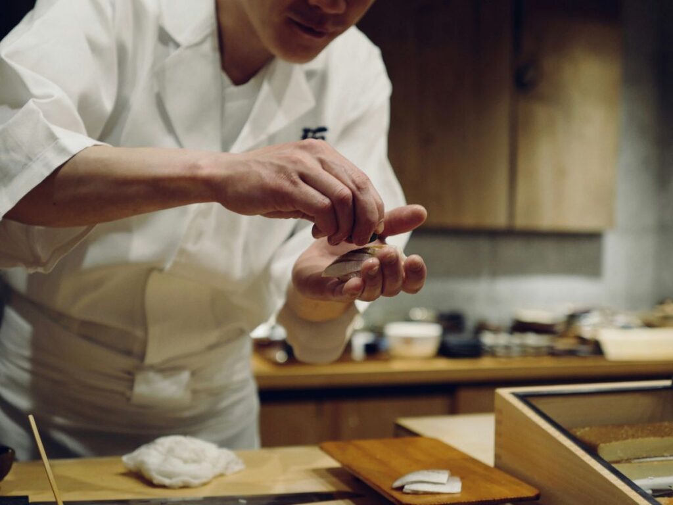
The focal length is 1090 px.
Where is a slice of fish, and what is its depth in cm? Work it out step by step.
Position in the image: (434, 487)
Edge pixels: (401, 489), (461, 484)
Apparent span = √((461 − 401)² + (489 − 484)²) = 60 px
True span ≈ 5.9 cm
Depth = focal length × true span ÷ apparent span = 1090 × 5.9 ÷ 60 = 107.2 cm
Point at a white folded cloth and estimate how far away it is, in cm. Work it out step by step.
Position in the image: (181, 461)
Edge pixels: (121, 460), (244, 465)
Apparent span = √((244 − 121)² + (465 − 460)²) = 123 px
True span ≈ 13.3 cm
Depth = focal length × true span ÷ apparent span = 1090 × 13.3 ÷ 123 = 117.9 cm
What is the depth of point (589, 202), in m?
2.840
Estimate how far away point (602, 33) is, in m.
2.843
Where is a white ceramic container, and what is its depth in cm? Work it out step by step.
Position in the image: (413, 338)
Edge pixels: (386, 338), (441, 339)
Apparent span = √((441 − 386)² + (339 − 338)²) = 55 px
True span ≈ 12.2 cm
Depth = focal length × true span ÷ apparent span = 1090 × 12.2 ÷ 55 = 241.8 cm
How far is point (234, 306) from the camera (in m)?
1.436
